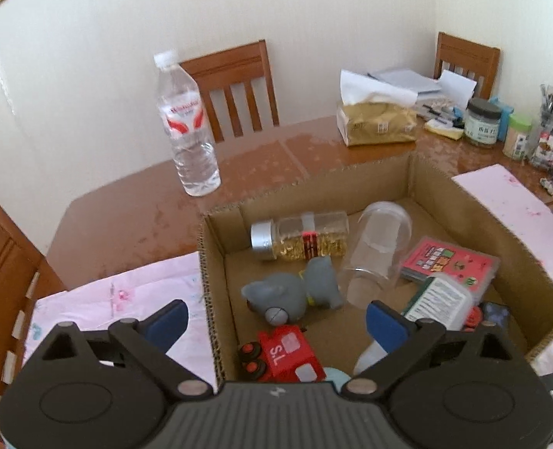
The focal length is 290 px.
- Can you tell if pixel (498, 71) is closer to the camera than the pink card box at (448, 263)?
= no
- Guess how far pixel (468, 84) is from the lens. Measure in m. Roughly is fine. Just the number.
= 0.95
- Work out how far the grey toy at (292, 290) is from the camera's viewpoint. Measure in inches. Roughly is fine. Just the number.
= 8
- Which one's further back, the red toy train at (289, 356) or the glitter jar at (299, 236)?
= glitter jar
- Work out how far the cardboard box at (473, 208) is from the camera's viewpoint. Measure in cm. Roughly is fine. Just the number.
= 22
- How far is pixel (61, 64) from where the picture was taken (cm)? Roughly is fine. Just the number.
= 76
